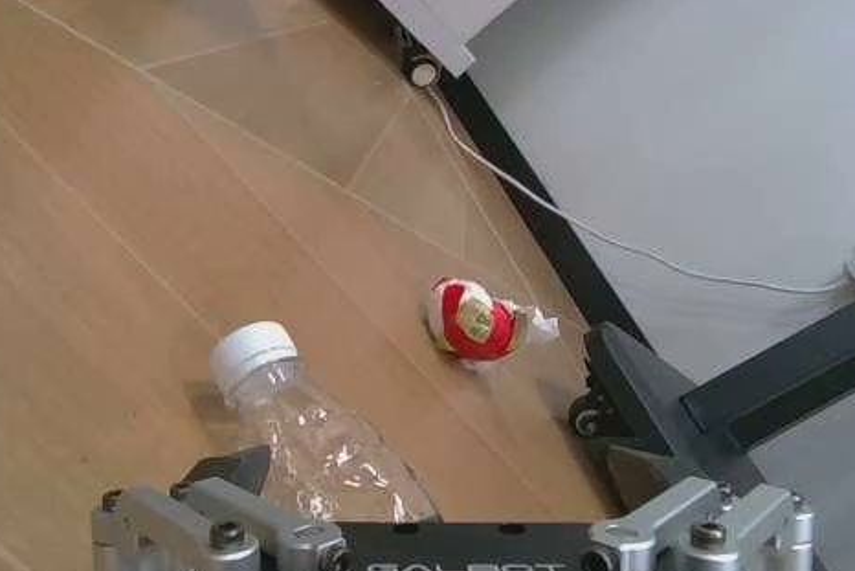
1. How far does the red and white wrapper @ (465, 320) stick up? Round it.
Approximately 6cm.
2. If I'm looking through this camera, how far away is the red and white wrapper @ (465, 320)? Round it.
Approximately 49cm.
